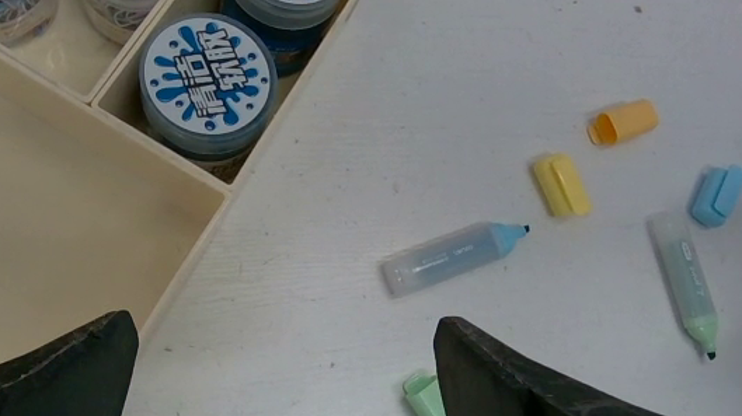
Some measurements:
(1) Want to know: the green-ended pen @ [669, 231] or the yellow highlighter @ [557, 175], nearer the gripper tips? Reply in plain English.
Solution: Pretty sure it's the yellow highlighter.
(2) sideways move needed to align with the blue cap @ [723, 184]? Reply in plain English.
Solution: 11.9 inches right, approximately.
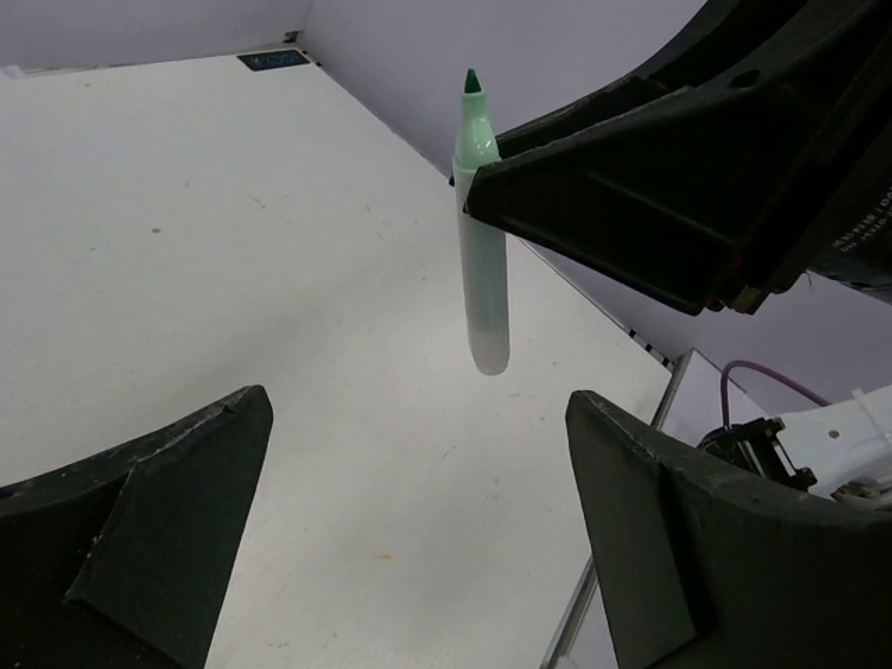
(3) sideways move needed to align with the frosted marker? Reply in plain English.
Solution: 0.8 inches right, approximately.
